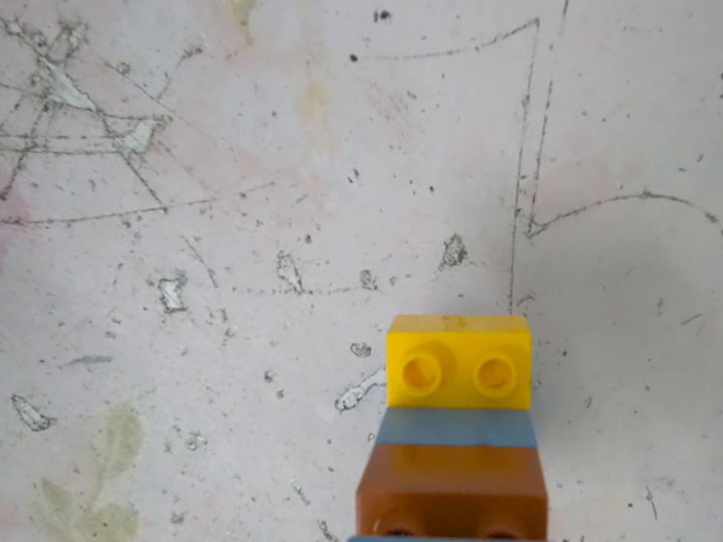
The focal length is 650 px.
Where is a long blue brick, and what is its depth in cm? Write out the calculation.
Pixel: (411, 425)
Edge pixels: (381, 426), (533, 429)
Apparent size = √((533 − 381)² + (429 − 426)²) = 152 px
Actual size ≈ 3.1 cm
Distance = focal length × actual size / apparent size = 650 × 3.1 / 152 = 13.3 cm
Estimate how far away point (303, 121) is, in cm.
19.0
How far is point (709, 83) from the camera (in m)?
0.182
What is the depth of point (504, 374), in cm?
14.0
